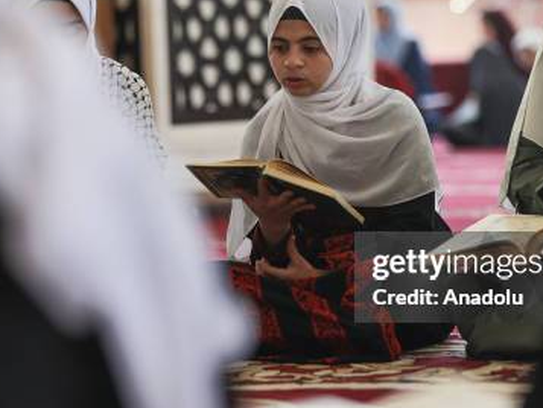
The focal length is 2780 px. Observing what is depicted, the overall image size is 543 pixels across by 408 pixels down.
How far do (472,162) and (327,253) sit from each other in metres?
10.0

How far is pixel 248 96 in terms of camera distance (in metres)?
9.77

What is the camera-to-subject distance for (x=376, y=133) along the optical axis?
5669 millimetres

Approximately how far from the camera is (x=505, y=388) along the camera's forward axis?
4.46 m

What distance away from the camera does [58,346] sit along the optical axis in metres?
1.69

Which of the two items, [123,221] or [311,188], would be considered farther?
[311,188]

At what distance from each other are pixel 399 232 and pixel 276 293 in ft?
0.88

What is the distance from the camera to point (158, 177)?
177cm

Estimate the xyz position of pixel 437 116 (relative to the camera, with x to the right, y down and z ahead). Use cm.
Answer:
(103, -54, 1730)

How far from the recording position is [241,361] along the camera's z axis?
5323mm

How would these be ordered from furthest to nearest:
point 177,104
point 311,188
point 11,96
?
point 177,104 → point 311,188 → point 11,96

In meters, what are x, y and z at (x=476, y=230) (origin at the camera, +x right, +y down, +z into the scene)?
(0.35, 0.05, 4.78)

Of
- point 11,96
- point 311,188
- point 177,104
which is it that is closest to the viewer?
point 11,96

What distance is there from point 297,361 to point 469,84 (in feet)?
46.3

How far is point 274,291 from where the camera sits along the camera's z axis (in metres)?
5.29

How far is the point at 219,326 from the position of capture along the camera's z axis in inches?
71.1

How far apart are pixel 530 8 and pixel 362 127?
13.8 metres

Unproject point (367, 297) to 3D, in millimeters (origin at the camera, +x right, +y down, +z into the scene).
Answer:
(180, 176, 5221)

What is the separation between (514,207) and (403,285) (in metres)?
0.27

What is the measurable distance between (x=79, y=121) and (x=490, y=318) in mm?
3533

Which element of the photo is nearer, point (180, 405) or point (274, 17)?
point (180, 405)

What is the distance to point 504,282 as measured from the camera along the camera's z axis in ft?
16.4

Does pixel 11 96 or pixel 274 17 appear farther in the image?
pixel 274 17
